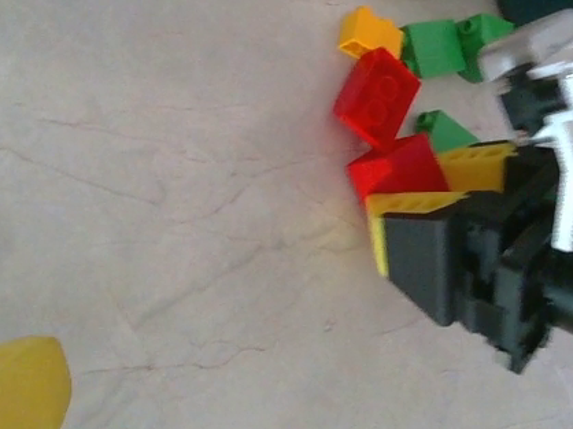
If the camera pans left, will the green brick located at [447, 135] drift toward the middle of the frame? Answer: No.
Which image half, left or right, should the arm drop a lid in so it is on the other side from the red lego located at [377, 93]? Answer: Left.
